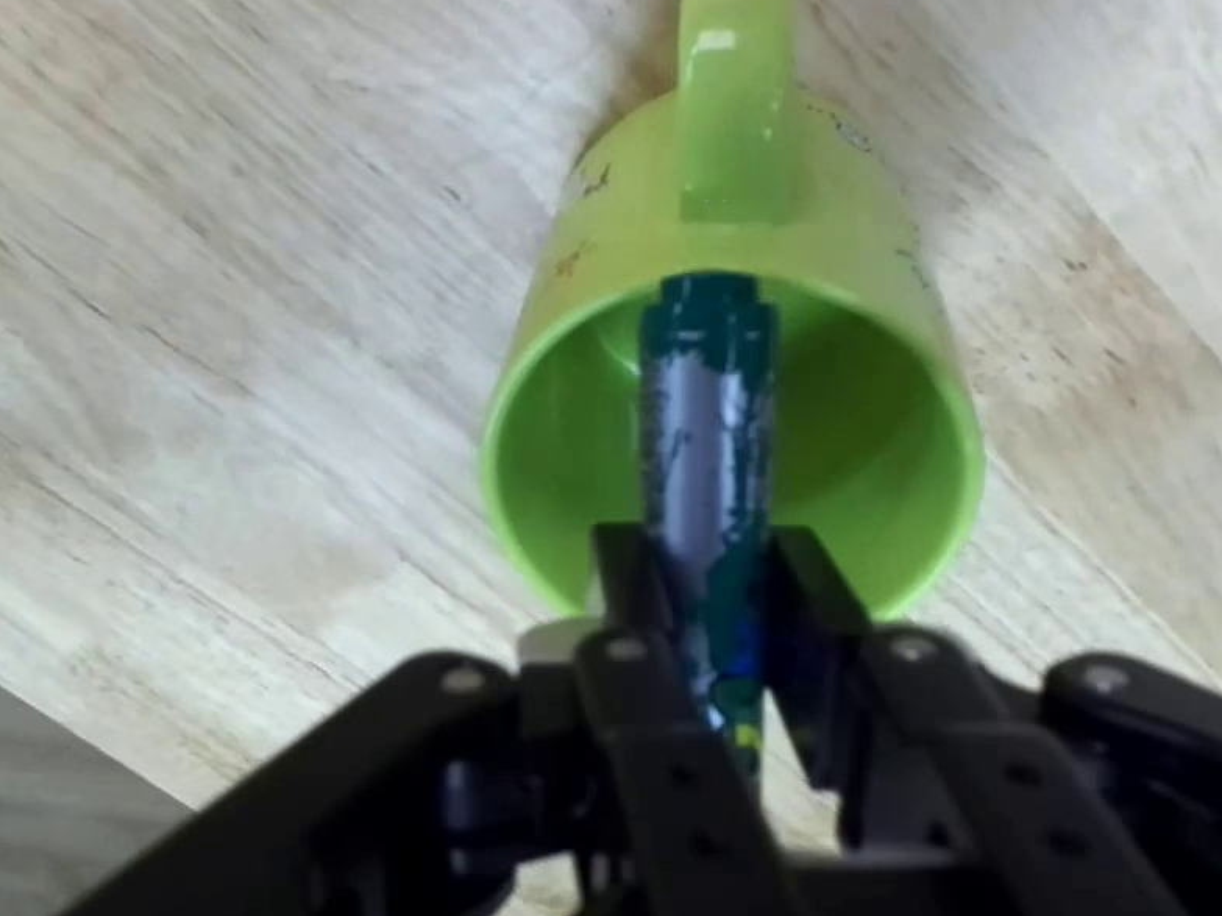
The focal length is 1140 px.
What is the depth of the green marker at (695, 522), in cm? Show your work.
True size ≈ 1.7 cm
Endpoints: (644, 520), (766, 525)
Apparent size = √((766 - 644)² + (525 - 520)²) = 122 px
Depth = focal length · true size / apparent size = 1140 · 1.7 / 122 = 15.9 cm
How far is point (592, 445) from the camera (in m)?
0.254
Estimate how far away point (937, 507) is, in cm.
20.0
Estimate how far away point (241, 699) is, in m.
0.407
